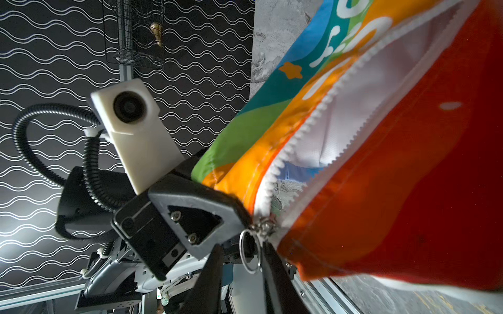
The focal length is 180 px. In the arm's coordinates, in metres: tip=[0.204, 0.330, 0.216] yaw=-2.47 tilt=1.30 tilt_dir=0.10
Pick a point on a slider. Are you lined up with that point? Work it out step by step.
Slider: at (265, 227)
Spot straight below the gripper: (453, 216)
Offset right in the picture ≈ 0.016 m, after correcting for the viewing angle (in raw pixels, the point is left of the landing spot)
Offset up in the picture ≈ 0.017 m, after correcting for the viewing angle (in raw pixels, the point is below the landing spot)
Picture right, in the arm's axes = (cos(yaw), sin(yaw)) = (cos(-2.47), sin(-2.47)) = (-0.783, -0.622)
Picture up, in the arm's axes = (-sin(yaw), cos(yaw)) = (0.622, -0.783)
Move = offset right × picture right + offset up × picture up = 0.016 × (-0.783, -0.622) + 0.017 × (0.622, -0.783) = (-0.002, -0.023) m
New position = tip + move = (0.204, 0.330) + (-0.002, -0.023) = (0.202, 0.307) m
Length of the move = √((-0.002)² + (-0.023)²) = 0.023 m
Lined up (within 0.02 m)? 0.023 ≥ 0.02, so no
